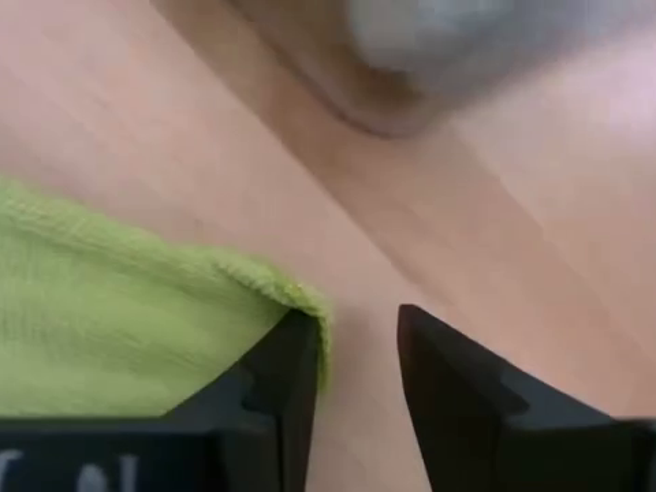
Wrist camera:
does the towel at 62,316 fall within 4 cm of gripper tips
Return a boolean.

false

